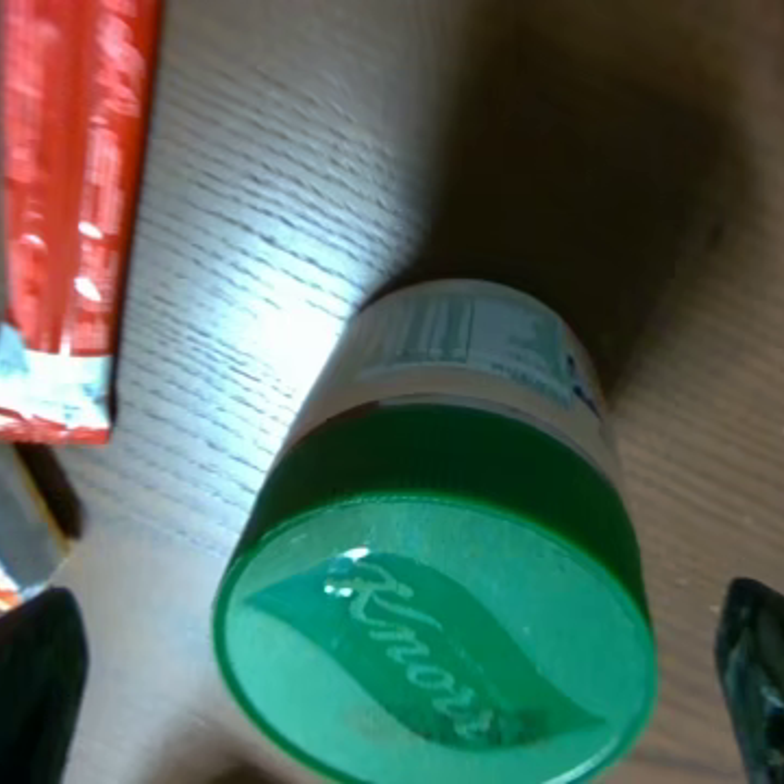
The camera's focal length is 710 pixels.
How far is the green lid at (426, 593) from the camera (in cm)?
9.9
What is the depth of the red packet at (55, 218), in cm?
15.2
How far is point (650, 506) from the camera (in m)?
0.184
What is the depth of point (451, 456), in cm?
9.5
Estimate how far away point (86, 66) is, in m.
0.144
